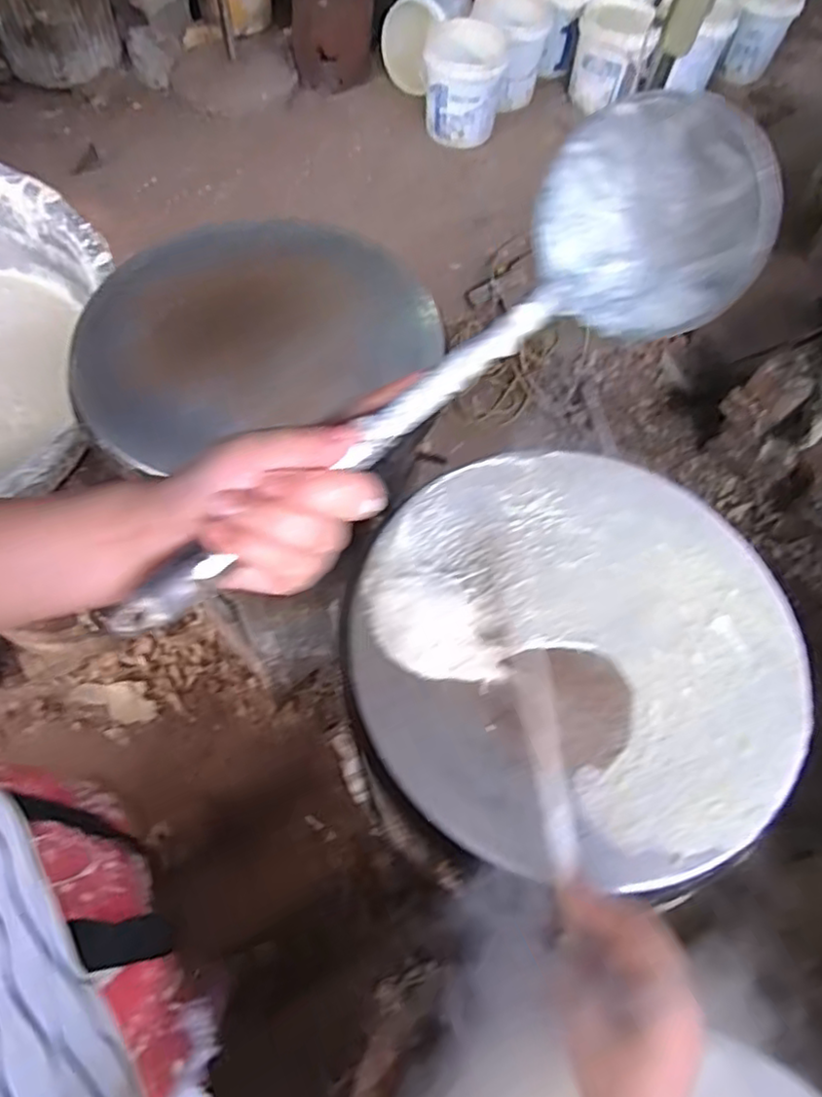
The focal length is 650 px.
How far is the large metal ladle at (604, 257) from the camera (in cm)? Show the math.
Edge pixels: (157, 627), (695, 94)
Real span ≈ 33.2 cm
Span in the image = sqrt((695 - 157)^2 + (627 - 94)^2) = 757 px
Distance from the camera = focal length * real span / span in the image = 650 * 33.2 / 757 = 28.5 cm
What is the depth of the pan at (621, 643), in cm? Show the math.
Edge pixels: (346, 675), (812, 677)
Real span ≈ 38.0 cm
Span in the image = sqrt((812 - 346)^2 + (677 - 675)^2) = 466 px
Distance from the camera = focal length * real span / span in the image = 650 * 38.0 / 466 = 53.0 cm
